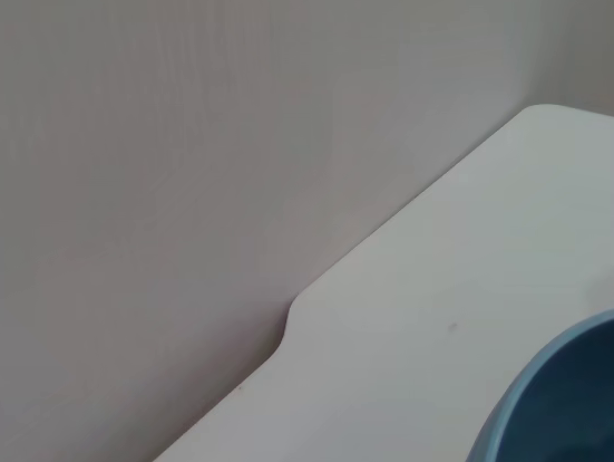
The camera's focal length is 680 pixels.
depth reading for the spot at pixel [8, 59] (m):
0.248
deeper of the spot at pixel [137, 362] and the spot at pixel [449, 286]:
spot at pixel [449, 286]
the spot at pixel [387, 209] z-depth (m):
0.525
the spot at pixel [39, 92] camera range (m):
0.262
